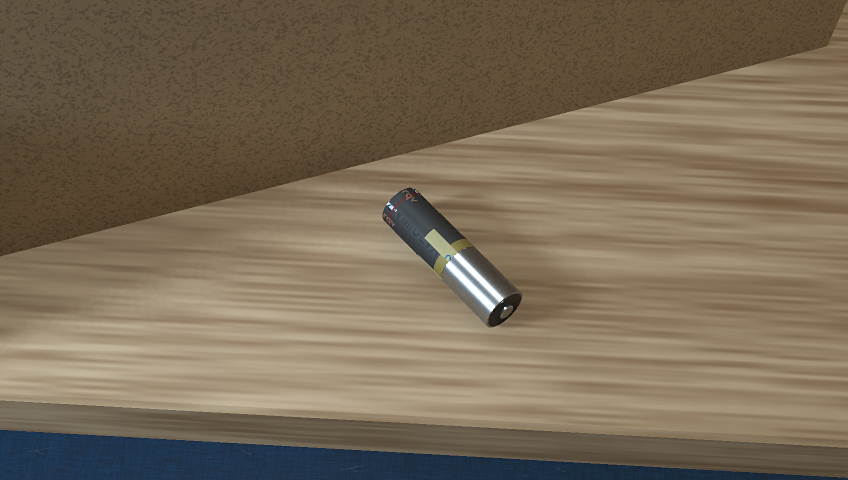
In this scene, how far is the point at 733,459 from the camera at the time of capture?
1.263ft

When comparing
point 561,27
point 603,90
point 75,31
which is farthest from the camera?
point 603,90

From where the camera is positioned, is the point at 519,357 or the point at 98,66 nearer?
the point at 98,66

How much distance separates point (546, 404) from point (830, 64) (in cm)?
22.9

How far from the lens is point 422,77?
41.5cm

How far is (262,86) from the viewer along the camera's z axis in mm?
390

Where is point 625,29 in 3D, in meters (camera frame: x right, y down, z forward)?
(0.085, -0.088, 0.432)

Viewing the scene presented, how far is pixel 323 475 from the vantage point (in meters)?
1.13

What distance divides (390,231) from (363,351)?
57mm

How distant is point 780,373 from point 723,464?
40mm

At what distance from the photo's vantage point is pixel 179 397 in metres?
0.38

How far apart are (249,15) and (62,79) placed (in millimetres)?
68

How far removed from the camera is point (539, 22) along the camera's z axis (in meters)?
0.41

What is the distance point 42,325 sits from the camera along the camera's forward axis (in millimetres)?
397

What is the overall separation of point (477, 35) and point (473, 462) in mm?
805

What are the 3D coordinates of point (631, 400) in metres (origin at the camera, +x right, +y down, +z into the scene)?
(0.077, 0.059, 0.380)

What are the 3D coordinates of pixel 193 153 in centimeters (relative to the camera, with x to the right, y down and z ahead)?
(-9.1, -3.4, 40.6)

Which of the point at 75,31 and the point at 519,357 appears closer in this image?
the point at 75,31

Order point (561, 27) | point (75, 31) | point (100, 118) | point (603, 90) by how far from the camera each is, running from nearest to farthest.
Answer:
point (75, 31), point (100, 118), point (561, 27), point (603, 90)

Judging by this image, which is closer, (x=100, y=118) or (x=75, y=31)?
(x=75, y=31)

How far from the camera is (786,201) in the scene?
17.12 inches

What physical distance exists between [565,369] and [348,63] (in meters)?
0.14

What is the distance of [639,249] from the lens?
420 mm
